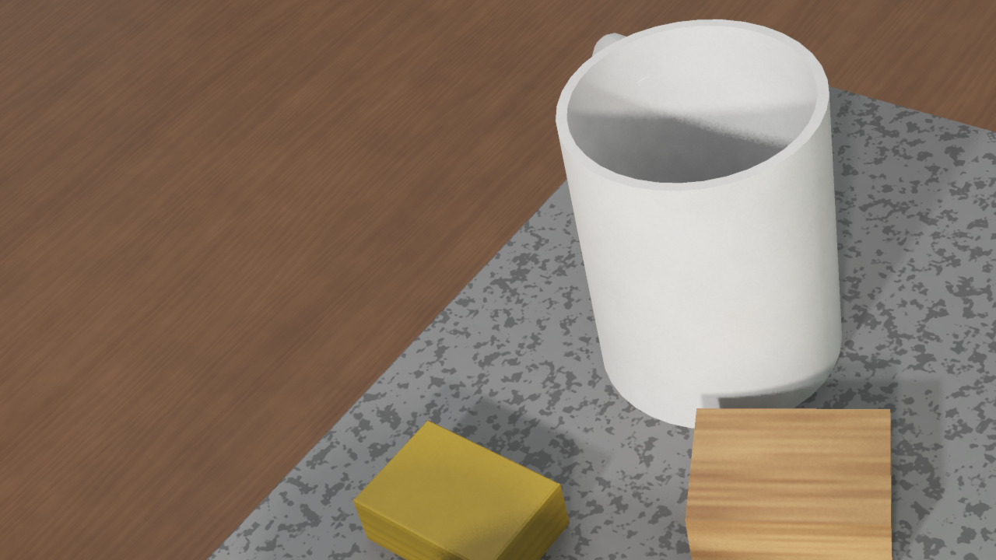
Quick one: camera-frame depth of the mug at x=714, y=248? about 431 millimetres
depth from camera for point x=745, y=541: about 435 millimetres
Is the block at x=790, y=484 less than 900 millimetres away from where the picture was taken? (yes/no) yes
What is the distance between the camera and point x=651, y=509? about 464 millimetres
